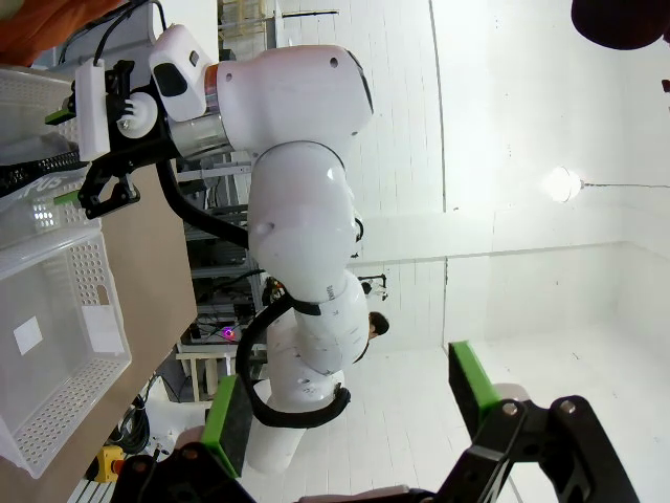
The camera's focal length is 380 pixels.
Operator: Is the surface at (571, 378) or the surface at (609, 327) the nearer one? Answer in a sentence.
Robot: The surface at (571, 378) is nearer the lens.
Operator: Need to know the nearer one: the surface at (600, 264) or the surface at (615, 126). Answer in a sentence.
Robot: The surface at (615, 126) is closer.
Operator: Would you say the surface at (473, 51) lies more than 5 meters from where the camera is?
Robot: no
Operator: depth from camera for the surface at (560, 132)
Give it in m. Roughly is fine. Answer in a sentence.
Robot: The depth is 3.5 meters.
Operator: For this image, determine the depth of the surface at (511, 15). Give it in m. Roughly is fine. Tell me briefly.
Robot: Approximately 3.1 meters.
